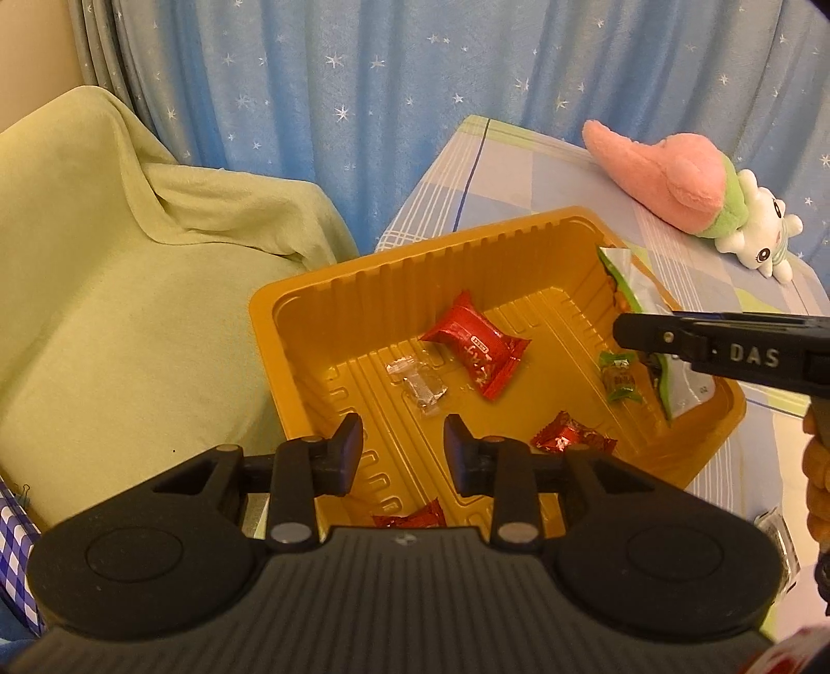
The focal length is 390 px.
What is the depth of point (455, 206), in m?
0.382
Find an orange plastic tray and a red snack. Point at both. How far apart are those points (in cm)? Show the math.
Orange plastic tray: pixel (330, 328), depth ≈ 24.0 cm
Red snack: pixel (491, 354), depth ≈ 24.4 cm
Offset in the image plane ≈ 10.3 cm
Depth offset = 24.4 - 24.0 = 0.4 cm
Straight-line distance = sqrt(offset in the image plane^2 + depth offset^2) = sqrt(10.3^2 + 0.4^2) = 10.3 cm
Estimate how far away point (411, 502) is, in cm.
20.7
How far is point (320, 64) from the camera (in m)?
0.587
